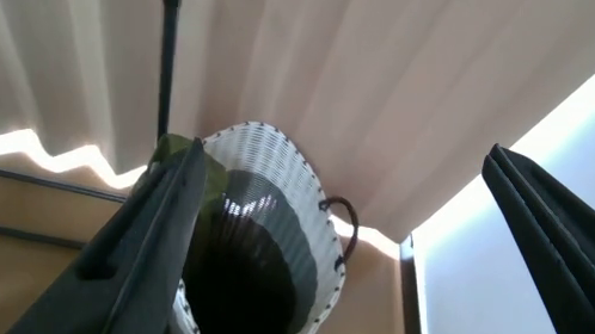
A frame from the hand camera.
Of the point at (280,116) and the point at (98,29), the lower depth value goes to the point at (98,29).
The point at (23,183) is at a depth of 1046 mm.
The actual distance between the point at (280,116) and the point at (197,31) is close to 302 mm.
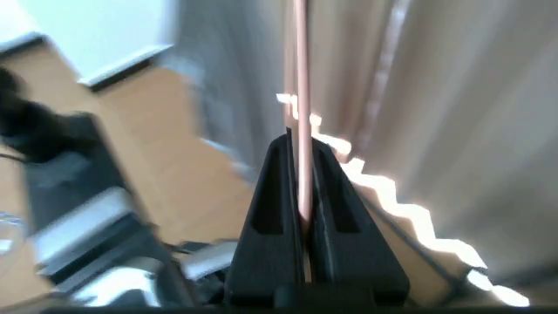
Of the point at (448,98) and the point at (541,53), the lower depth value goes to the point at (541,53).
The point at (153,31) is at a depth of 1817 mm.
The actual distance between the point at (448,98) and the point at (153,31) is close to 1787 mm.
